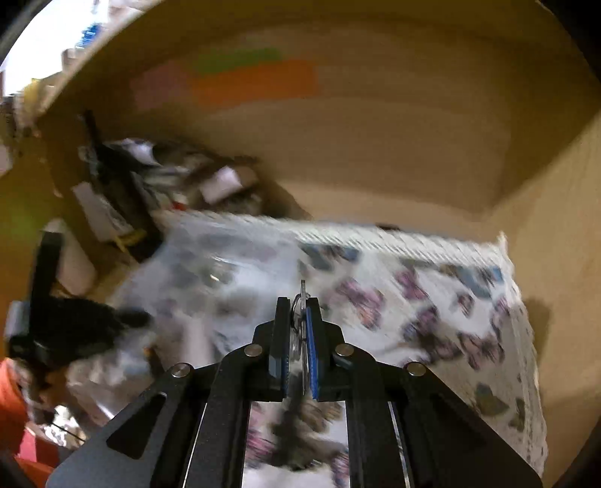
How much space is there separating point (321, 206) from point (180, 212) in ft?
0.820

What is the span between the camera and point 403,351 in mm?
215

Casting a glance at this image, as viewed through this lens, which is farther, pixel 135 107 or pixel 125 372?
pixel 135 107

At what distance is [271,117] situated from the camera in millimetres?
321

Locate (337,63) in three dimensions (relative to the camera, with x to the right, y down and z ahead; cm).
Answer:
(6.0, -25.4, 23.7)

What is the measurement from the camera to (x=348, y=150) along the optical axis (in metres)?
0.329

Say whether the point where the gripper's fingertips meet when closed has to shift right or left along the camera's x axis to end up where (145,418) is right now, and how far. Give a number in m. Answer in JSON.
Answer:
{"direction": "left", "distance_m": 0.045}

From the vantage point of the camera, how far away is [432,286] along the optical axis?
0.268 m

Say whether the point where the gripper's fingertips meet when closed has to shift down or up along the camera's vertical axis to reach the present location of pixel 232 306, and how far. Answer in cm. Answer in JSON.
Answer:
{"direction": "down", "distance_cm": 3.6}

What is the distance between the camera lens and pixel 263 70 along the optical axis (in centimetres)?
26.7

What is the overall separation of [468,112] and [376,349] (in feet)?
1.133

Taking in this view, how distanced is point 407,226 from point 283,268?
237 mm

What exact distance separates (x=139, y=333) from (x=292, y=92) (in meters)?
0.406

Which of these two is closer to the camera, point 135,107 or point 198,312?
point 198,312

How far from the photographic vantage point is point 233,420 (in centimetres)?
4.7

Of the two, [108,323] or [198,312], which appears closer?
[108,323]

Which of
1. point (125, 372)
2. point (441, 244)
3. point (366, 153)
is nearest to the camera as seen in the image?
point (125, 372)

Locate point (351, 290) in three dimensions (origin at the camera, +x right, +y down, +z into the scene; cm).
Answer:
(7.3, 5.2, 28.4)

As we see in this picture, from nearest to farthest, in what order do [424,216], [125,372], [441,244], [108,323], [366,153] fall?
[108,323], [125,372], [441,244], [366,153], [424,216]

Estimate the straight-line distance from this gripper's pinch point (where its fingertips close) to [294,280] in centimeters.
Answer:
17.4

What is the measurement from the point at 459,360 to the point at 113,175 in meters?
0.530

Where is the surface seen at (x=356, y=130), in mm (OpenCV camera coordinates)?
(92, -176, 302)

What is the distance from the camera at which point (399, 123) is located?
0.273 metres

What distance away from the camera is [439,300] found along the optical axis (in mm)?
251

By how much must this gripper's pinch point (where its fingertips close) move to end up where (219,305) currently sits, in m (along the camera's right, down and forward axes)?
(-0.096, 0.036, 0.152)

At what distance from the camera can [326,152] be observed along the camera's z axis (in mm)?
342

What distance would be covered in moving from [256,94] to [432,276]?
0.375 m
